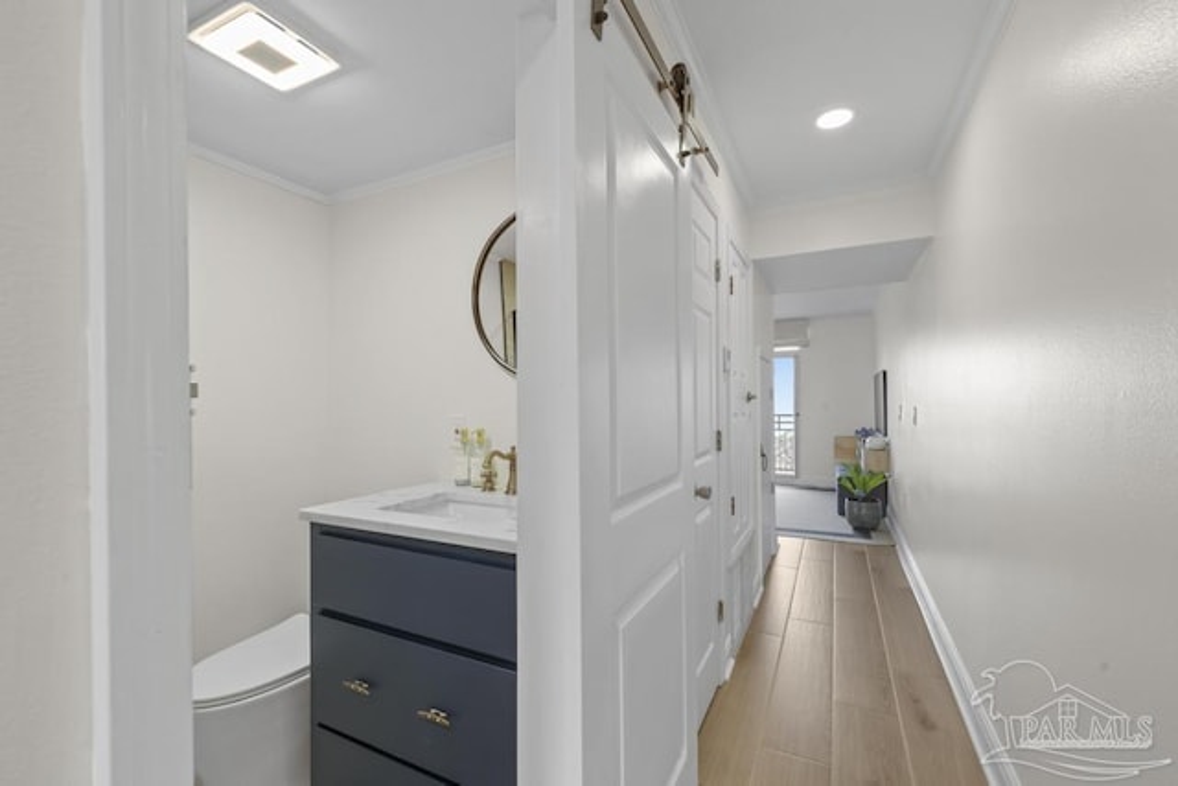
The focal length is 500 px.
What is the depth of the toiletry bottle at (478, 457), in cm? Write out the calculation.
Edge pixels: (481, 427), (475, 486)
Actual size ≈ 24.4 cm
Apparent size = √((481 - 475)² + (486 - 427)²) = 59 px
Depth = focal length · actual size / apparent size = 500 · 24.4 / 59 = 206.8 cm
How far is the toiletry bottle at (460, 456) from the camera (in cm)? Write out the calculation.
Edge pixels: (460, 425), (462, 486)
Actual size ≈ 25.1 cm
Apparent size = √((462 - 460)² + (486 - 425)²) = 61 px
Depth = focal length · actual size / apparent size = 500 · 25.1 / 61 = 205.7 cm
